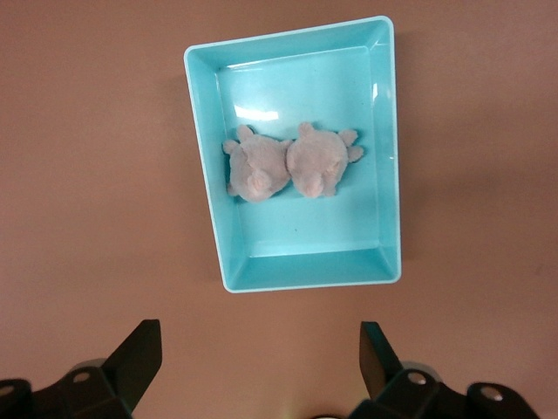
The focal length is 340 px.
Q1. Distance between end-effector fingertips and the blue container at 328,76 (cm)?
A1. 41.2 cm

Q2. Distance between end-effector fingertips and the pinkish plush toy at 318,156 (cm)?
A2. 31.2 cm

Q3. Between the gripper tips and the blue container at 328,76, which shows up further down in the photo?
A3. the gripper tips

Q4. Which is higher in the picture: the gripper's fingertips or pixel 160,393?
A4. the gripper's fingertips

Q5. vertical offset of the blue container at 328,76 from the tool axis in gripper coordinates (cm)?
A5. 22.8 cm up

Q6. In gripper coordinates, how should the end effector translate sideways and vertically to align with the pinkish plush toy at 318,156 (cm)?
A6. 5.8 cm to the right, 11.1 cm up

